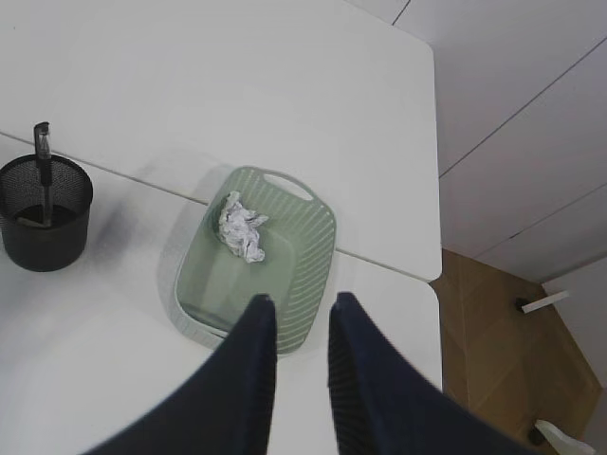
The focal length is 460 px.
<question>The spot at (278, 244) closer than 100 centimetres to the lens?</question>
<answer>Yes</answer>
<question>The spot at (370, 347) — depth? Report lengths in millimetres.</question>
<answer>Depth: 89 millimetres.</answer>
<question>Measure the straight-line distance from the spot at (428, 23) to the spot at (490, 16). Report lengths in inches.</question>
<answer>Somewhere around 4.9 inches.</answer>
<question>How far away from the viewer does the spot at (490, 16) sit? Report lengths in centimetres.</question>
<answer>Estimated at 97.2 centimetres.</answer>
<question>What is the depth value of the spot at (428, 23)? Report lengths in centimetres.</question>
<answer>I'd estimate 100.4 centimetres.</answer>
